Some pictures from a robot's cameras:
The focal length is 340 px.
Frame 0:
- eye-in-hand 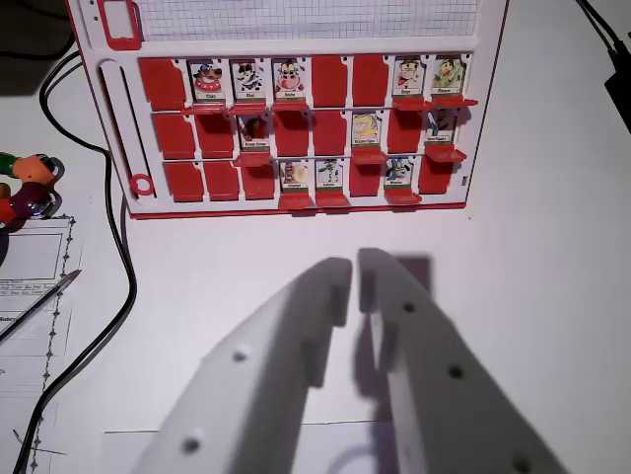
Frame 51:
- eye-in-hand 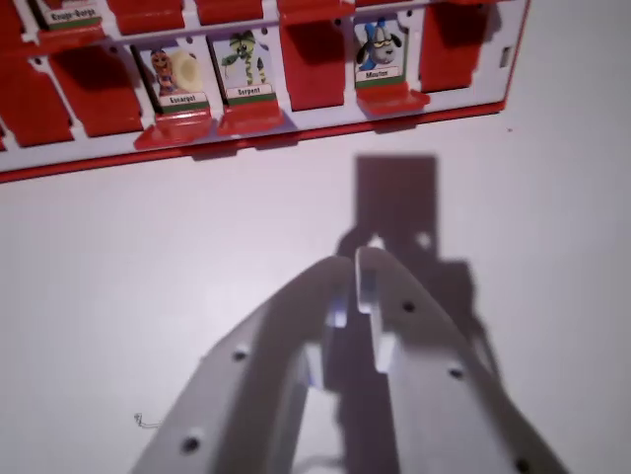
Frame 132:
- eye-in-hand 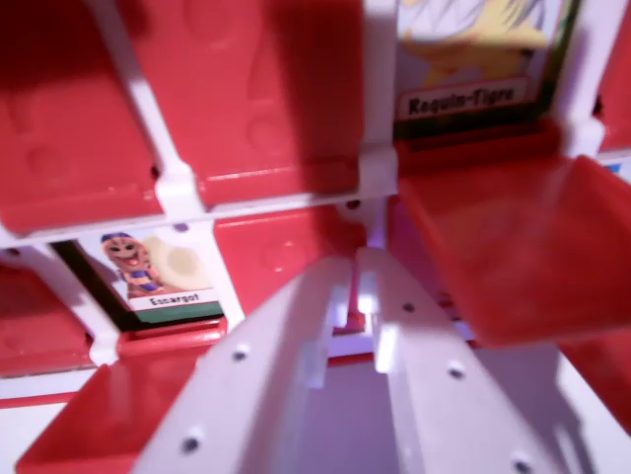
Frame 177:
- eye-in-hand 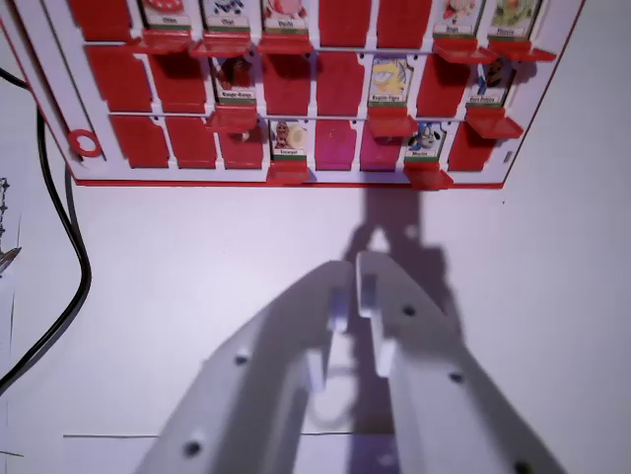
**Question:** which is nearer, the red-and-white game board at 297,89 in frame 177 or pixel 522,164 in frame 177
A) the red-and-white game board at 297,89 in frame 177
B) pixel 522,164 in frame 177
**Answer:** A) the red-and-white game board at 297,89 in frame 177

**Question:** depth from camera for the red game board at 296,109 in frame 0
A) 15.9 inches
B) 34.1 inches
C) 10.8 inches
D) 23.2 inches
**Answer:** C) 10.8 inches

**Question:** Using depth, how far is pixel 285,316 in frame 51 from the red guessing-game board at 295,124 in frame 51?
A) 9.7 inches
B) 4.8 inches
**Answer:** B) 4.8 inches

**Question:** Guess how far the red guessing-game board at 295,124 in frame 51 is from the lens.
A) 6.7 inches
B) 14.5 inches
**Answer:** A) 6.7 inches

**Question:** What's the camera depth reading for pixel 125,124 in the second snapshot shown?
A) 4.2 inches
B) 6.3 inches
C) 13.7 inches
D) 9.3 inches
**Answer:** B) 6.3 inches

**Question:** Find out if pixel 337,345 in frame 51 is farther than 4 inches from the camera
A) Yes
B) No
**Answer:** A) Yes

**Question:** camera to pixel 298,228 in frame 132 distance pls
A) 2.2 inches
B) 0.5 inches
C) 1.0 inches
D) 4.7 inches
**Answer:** D) 4.7 inches

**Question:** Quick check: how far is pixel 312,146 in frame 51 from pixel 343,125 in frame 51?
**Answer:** 0.8 inches

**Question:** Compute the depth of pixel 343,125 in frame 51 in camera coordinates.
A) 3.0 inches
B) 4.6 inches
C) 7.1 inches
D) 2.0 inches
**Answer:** C) 7.1 inches

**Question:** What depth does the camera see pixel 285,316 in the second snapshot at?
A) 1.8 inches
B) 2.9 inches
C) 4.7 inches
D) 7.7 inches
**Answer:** B) 2.9 inches

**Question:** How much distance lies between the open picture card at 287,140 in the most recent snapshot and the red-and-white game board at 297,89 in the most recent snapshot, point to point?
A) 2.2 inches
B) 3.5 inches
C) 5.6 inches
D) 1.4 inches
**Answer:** D) 1.4 inches

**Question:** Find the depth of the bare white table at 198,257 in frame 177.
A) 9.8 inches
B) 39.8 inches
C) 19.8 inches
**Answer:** A) 9.8 inches

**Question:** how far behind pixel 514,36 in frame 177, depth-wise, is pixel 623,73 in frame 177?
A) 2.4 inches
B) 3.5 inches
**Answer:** B) 3.5 inches

